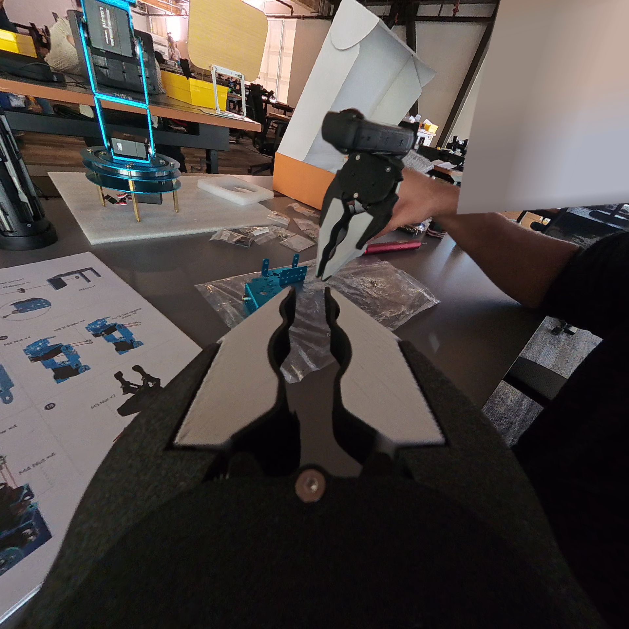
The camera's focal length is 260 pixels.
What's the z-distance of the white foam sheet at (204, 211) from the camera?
474 mm

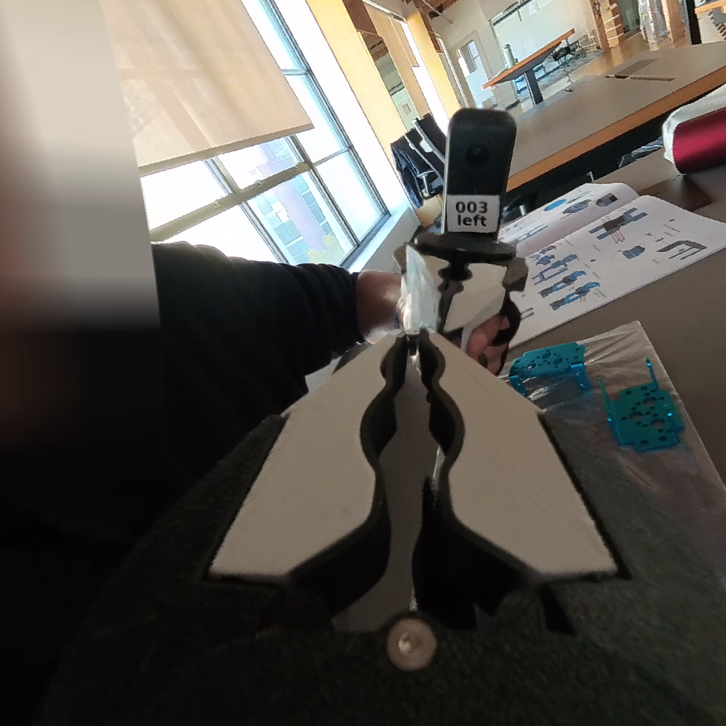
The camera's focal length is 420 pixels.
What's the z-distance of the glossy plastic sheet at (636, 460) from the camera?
226 mm

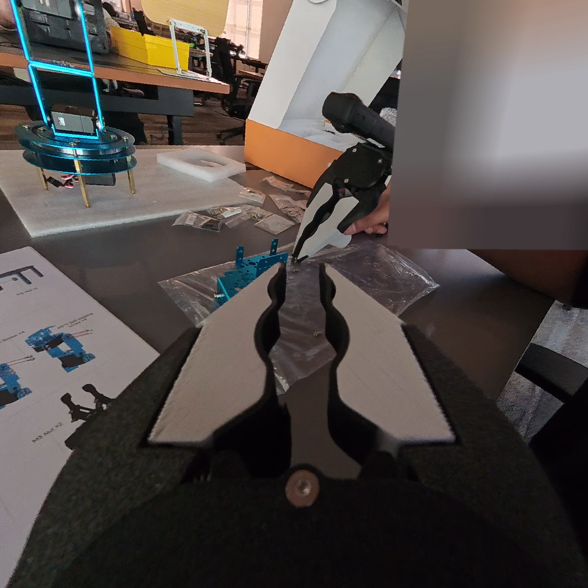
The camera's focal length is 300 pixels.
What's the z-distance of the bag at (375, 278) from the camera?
384 mm

